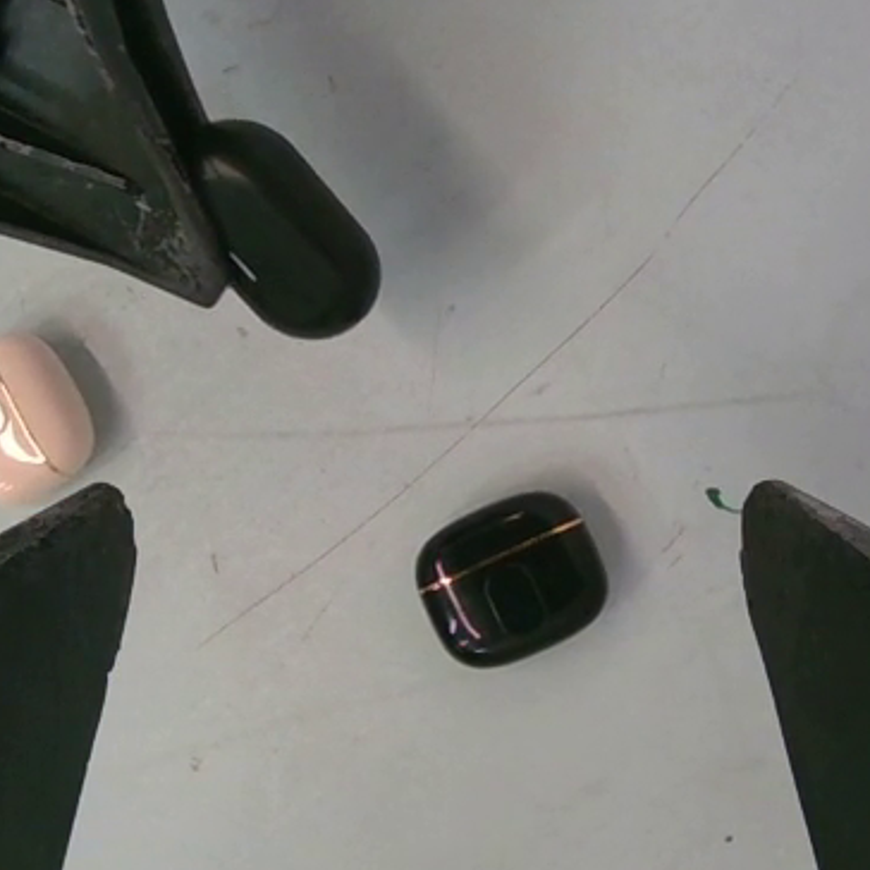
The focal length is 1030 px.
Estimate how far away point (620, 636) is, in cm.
31.2
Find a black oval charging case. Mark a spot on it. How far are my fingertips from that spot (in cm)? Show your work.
Where the fingertips would meet: at (431, 505), depth ≈ 14.9 cm
Black oval charging case: at (507, 572), depth ≈ 29.7 cm
Ahead = object depth - fingertip depth = 29.7 - 14.9 = 14.8 cm
Right of the fingertips ≈ 2.1 cm
Down from the fingertips ≈ 3.7 cm
Distance = sqrt(ahead^2 + right^2 + down^2) = sqrt(14.8^2 + 2.1^2 + 3.7^2) = 15.4 cm
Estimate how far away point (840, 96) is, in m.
0.33
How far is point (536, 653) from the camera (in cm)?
30.0
